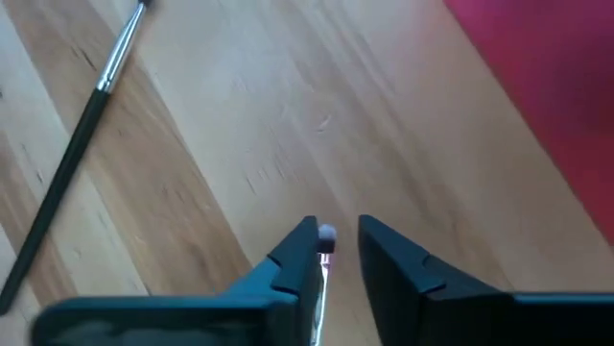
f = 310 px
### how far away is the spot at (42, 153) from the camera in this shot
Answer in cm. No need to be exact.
13

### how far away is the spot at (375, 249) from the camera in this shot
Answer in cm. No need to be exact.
9

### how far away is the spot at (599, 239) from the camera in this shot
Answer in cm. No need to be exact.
12

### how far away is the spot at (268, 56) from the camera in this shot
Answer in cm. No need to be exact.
13

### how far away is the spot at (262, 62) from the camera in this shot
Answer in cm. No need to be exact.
13

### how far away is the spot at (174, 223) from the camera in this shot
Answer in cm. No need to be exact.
13

